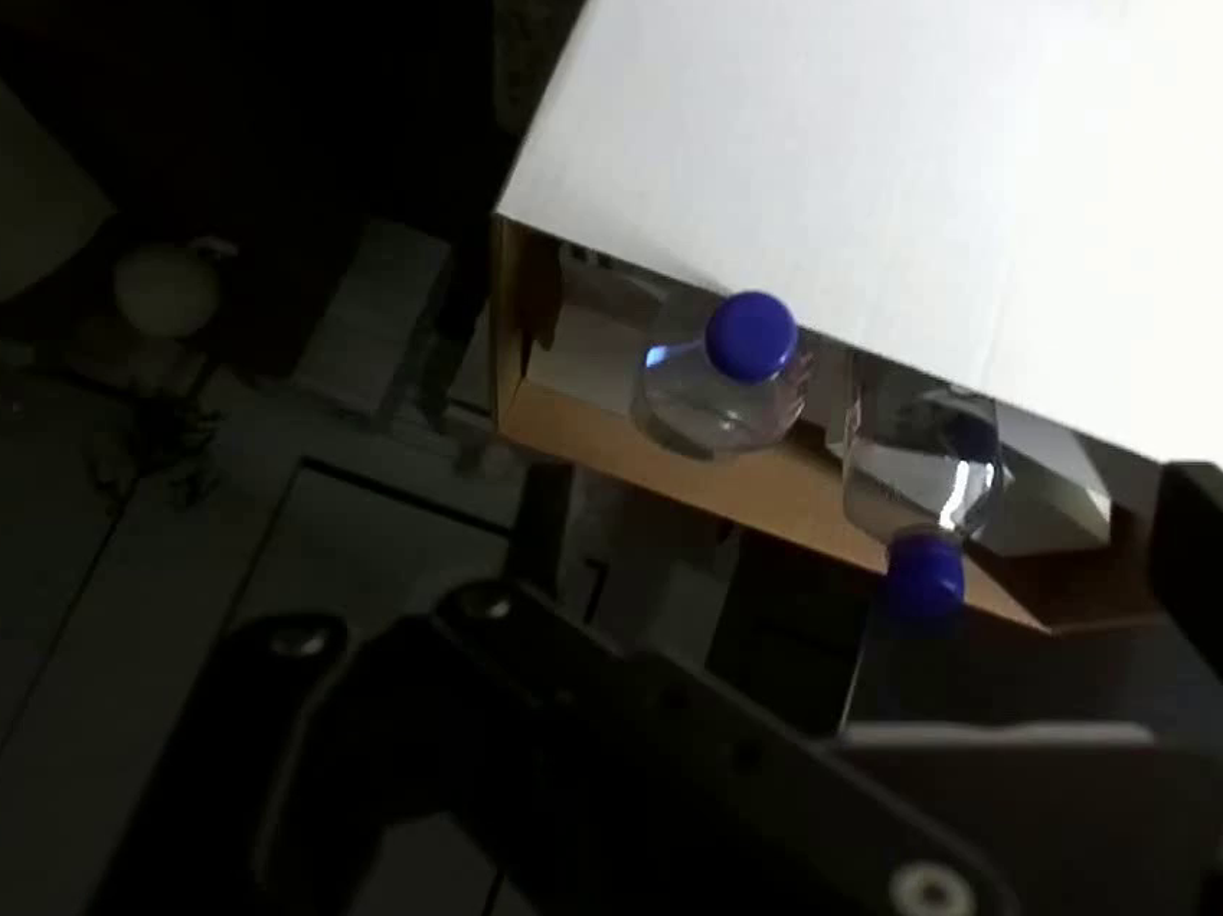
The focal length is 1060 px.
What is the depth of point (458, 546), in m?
3.599
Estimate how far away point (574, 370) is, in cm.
60.7
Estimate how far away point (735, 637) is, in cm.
281.1
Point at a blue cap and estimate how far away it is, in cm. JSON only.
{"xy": [749, 323], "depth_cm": 34.4}
